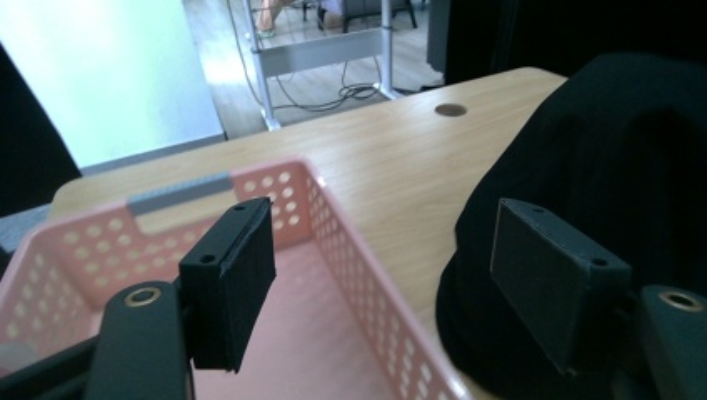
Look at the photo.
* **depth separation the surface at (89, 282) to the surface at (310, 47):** 1.7 m
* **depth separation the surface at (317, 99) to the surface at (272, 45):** 1.0 m
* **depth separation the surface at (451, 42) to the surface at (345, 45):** 0.4 m
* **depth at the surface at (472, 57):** 1.6 m
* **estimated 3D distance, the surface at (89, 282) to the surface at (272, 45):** 3.4 m
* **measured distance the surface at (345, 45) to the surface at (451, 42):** 0.7 m
